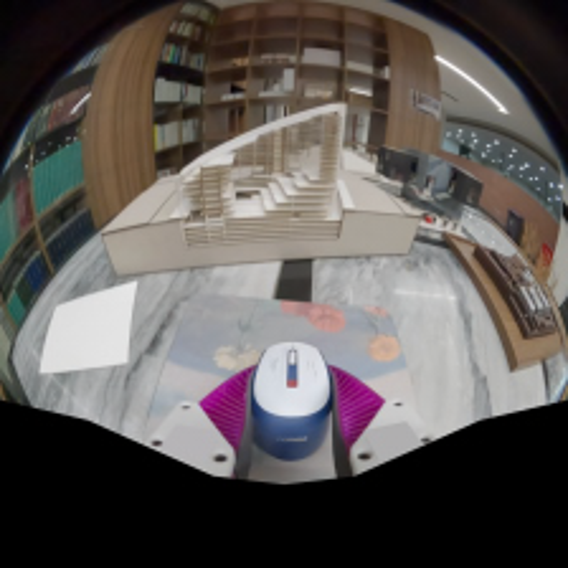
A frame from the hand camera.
From where this photo was taken, how far away is the pale stepped model seen at (254, 191)? 36.0 cm
From where this photo was taken, how far away is the mouse seen at (285, 394)? 12.0 cm
From where this photo was taken, how far away is the surface at (379, 259)? 37.0 cm
From where this photo was taken, how far away is the surface at (445, 153)? 441.6 cm
